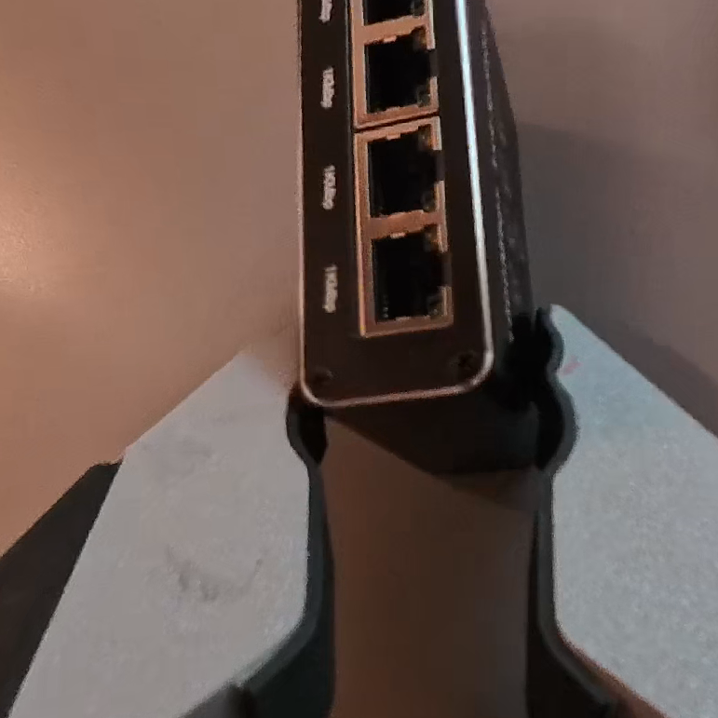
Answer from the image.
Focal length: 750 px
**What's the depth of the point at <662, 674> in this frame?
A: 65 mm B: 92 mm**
A

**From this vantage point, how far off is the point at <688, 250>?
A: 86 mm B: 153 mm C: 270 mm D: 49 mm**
B

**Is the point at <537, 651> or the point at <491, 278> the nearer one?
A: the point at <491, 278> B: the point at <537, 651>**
B

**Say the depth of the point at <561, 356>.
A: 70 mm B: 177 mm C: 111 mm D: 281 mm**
C

